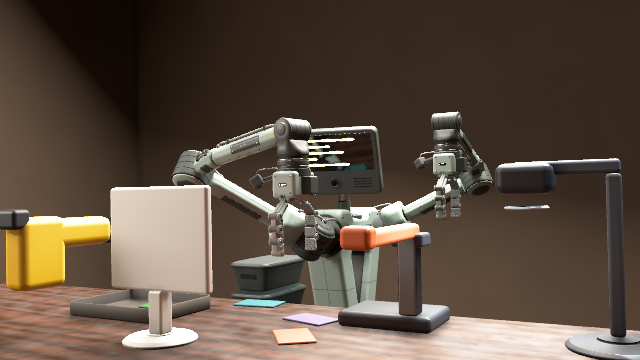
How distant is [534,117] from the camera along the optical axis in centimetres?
306.2

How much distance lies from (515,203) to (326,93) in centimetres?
125.0

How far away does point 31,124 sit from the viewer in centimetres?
356.3

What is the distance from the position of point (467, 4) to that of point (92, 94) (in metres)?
2.393

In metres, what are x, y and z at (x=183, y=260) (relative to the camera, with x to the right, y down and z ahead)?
(-0.227, 0.134, 1.022)

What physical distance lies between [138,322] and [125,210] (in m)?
0.254

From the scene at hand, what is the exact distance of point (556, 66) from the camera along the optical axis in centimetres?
301.6

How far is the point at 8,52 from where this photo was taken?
3446mm

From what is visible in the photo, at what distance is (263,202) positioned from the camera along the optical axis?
1.513 meters

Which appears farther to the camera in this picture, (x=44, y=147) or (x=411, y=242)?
(x=44, y=147)

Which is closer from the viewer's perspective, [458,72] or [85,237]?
[85,237]

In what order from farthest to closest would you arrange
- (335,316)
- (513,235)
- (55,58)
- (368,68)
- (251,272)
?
(55,58), (368,68), (513,235), (251,272), (335,316)

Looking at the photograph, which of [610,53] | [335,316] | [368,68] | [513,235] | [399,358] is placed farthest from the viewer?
[368,68]

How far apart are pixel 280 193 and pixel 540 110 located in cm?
223.0

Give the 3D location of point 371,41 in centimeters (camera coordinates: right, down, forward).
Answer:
(29.2, -78.6, 348.2)

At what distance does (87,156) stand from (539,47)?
9.068 ft

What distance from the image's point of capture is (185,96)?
4117 mm

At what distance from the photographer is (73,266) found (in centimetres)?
379.6

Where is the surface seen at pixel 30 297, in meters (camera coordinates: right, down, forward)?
(-0.727, 0.295, 1.540)

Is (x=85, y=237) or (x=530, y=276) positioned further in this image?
(x=530, y=276)

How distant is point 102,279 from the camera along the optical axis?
13.104ft

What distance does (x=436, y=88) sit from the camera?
330.1 centimetres

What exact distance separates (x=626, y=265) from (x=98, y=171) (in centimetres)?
311.8
